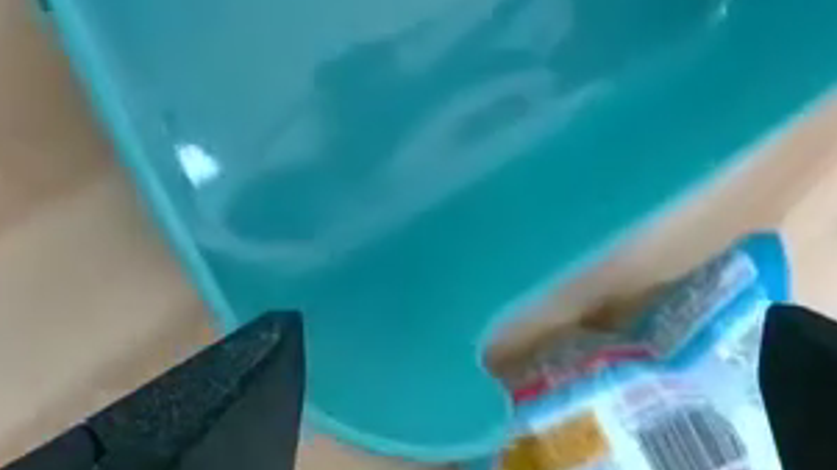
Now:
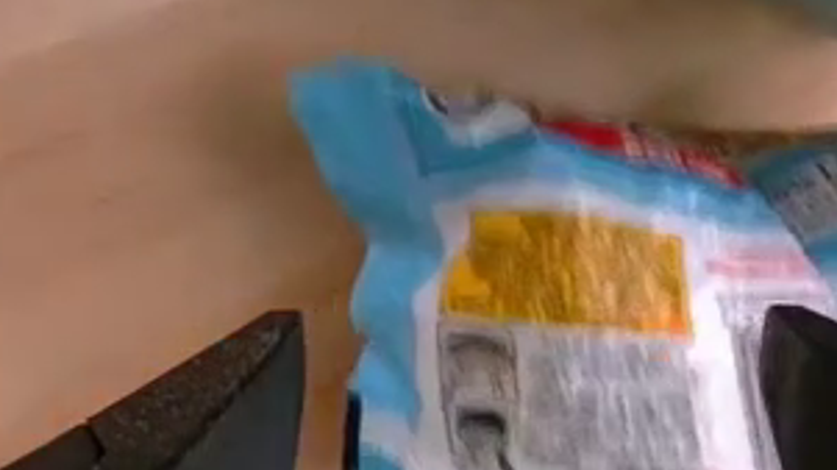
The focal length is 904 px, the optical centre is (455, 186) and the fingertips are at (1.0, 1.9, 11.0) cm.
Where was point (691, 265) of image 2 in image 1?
[601, 417]
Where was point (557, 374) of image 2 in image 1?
out of view
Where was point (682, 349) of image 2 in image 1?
[609, 459]
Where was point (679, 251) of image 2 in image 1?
[592, 414]
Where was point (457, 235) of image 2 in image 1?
[497, 457]
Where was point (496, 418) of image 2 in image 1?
out of view
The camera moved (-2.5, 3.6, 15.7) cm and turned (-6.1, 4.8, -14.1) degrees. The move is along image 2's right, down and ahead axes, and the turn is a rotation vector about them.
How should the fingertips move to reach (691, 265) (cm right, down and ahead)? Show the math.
In image 1: (601, 417)
Lens distortion: small
Without the rotation = (601, 417) rotated by (6.1, -4.8, 14.1) degrees = (475, 335)
Parallax in x = 475 − 691 = -216 px
Pixels from centre = 475 − 455 = 20 px
Depth = (focal length × move right − pixels from centre × move ahead) ÷ parallax = (904 × (-2.5) − 20 × 15.7) ÷ (-216) = (-2260 − 314) ÷ (-216) = -2574 ÷ (-216) = 11.9 cm
Right of the camera = (x − centre x) × depth ÷ focal length = (691 − 455) × 11.9 ÷ 904 = 3.1 cm
Down from the camera = (y − centre y) × depth ÷ focal length = (265 − 186) × 11.9 ÷ 904 = 1.0 cm
Offset = (right, down, depth) − fingertips = (3.1, 1.0, 11.9) − (1.0, 1.9, 11.0) = (2.1, -0.9, 0.9) cm
Would closing now pinch that exact spot? maybe
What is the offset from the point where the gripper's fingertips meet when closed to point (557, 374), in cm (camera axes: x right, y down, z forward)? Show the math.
In image 1: out of view, so can't triangulate
Depth ≈ 11.9 cm
Right of the camera = (x − centre x) × depth ÷ focal length = (557 − 455) × 11.9 ÷ 904 = 1.3 cm
Down from the camera = (y − centre y) × depth ÷ focal length = (374 − 186) × 11.9 ÷ 904 = 2.5 cm
Offset = (right, down, depth) − fingertips = (1.3, 2.5, 11.9) − (1.0, 1.9, 11.0) = (0.3, 0.6, 0.9) cm
Would closing now pinch that exact spot? maybe
